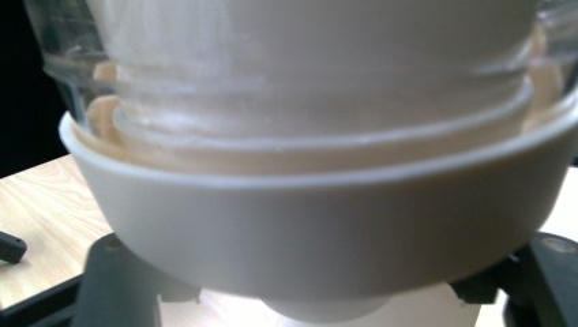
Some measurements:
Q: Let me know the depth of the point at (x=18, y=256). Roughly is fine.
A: 287 mm.
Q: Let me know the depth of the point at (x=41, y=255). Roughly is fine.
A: 298 mm.
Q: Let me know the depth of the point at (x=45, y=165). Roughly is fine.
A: 503 mm.
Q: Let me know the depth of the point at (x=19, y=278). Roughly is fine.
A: 271 mm.
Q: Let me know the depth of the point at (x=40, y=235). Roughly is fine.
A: 330 mm.
